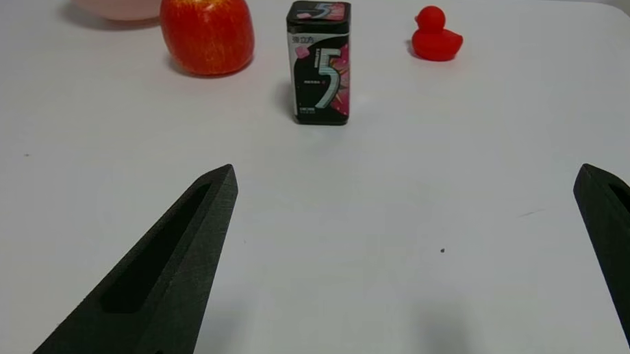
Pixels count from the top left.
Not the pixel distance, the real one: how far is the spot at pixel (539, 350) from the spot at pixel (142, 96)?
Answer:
Roughly 13.8 in.
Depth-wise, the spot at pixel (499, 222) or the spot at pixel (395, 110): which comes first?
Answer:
The spot at pixel (499, 222), I think.
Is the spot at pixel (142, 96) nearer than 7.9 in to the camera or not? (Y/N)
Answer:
N.
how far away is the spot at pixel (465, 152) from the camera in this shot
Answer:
Its depth is about 12.3 in.
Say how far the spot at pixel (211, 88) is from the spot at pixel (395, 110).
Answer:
roughly 6.3 in
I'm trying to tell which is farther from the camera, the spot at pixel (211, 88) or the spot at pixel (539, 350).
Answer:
The spot at pixel (211, 88), by depth.
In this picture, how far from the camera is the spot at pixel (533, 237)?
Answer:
Roughly 9.7 in.
